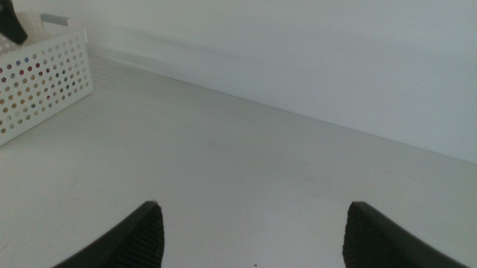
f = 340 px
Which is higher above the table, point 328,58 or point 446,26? point 446,26
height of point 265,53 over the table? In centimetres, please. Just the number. 10.6
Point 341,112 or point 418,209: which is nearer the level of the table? point 418,209
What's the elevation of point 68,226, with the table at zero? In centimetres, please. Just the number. 0.0
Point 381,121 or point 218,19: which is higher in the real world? point 218,19
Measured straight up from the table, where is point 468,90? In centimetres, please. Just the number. 12.1
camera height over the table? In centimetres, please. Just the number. 36.2
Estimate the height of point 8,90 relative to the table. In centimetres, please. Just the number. 8.7
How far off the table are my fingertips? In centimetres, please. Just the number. 26.6
